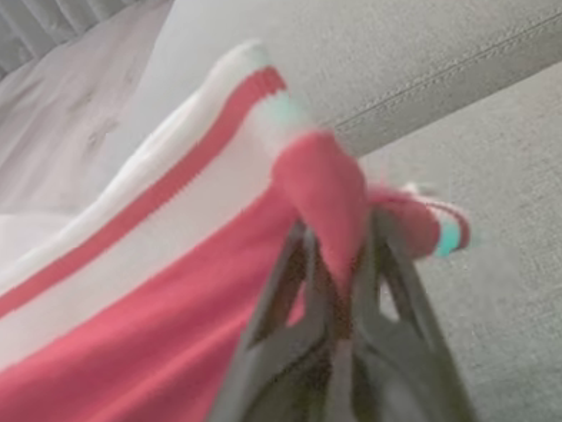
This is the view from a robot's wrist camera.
whats closer to the camera the spot at x=198, y=222 or the spot at x=382, y=140
Answer:
the spot at x=198, y=222
Depth of the spot at x=253, y=142 from the viewer? Use cm. Round it. Say it as you would aloud.
Answer:
eleven centimetres
At what distance from the camera does the white-striped armhole at x=321, y=178 appear? Use cm. Round it. Say it as you would aloud.
Answer:
ten centimetres
What is the distance between the camera and the spot at x=165, y=324? Use cm. Round it. Say it as you would aloud.
Answer:
eleven centimetres
If I'm looking through this camera, how far away is the spot at x=276, y=209? Use cm. Round it. Say it as you would aloud.
Answer:
eleven centimetres
